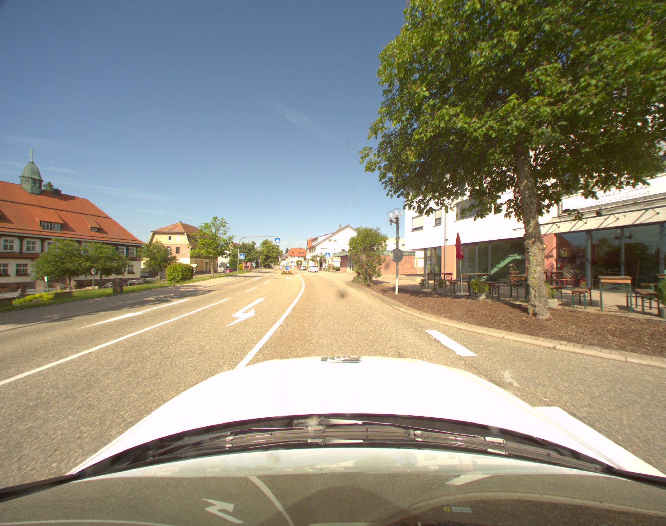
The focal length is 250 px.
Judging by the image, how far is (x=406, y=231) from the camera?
2353 centimetres

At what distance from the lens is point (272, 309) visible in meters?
8.15

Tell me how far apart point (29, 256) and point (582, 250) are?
63.5 m

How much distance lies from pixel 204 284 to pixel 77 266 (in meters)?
32.4

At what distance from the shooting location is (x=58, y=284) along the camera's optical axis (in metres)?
40.7

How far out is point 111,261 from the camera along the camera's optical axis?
134ft

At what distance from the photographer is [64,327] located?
6.15m

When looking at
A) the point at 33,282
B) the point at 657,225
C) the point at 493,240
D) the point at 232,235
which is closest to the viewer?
the point at 657,225

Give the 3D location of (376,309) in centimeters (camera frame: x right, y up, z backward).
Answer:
(129, -156, -825)

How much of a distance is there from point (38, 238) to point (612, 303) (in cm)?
6379

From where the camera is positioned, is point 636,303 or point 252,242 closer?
point 636,303

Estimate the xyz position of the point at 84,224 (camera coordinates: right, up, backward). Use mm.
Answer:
(-47050, 6781, -46227)

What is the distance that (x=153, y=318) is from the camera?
7.09 m

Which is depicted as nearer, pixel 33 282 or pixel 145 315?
pixel 145 315

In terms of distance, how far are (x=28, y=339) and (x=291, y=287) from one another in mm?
11762

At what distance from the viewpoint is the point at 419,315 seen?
6.93m

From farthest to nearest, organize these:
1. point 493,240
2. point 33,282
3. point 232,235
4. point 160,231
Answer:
point 160,231, point 33,282, point 232,235, point 493,240

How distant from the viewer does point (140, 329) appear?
5742 millimetres

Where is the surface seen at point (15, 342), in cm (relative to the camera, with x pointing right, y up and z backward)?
(-644, -159, -498)

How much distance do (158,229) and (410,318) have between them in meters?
74.8

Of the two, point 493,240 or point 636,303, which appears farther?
point 493,240

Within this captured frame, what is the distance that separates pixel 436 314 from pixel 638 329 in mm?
3665

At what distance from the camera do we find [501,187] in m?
7.35
